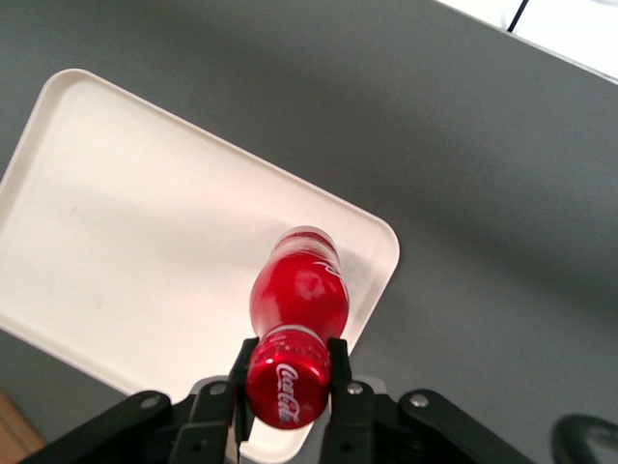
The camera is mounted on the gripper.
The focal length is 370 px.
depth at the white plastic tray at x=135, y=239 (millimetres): 351
